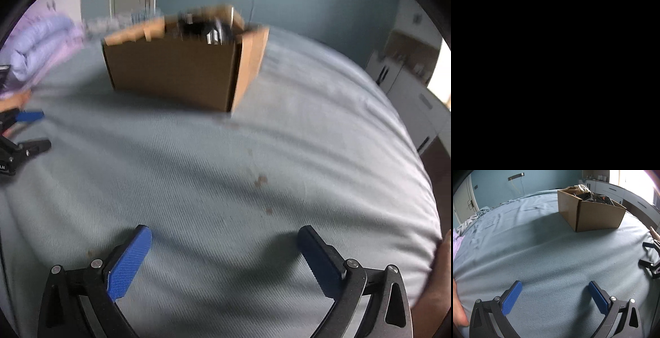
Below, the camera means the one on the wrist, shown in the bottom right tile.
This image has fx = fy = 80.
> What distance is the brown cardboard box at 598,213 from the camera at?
Approx. 136mm.
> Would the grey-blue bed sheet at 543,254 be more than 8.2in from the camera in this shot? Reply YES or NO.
NO.
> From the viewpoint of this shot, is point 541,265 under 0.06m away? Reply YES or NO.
NO.
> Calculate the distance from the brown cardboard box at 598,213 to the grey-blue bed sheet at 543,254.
Approx. 142mm.
